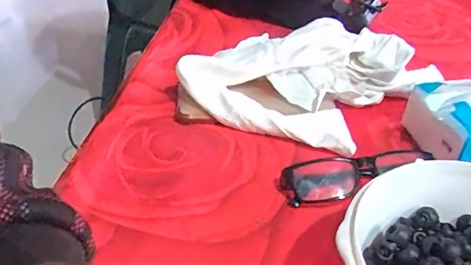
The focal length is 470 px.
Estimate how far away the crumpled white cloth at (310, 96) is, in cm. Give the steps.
Opposite edges: (177, 63), (443, 79)
Actual size ≈ 28.6 cm
Size in pixels = √((443 - 177)² + (79 - 63)²) = 266 px
Depth = focal length × actual size / size in pixels = 470 × 28.6 / 266 = 50.5 cm
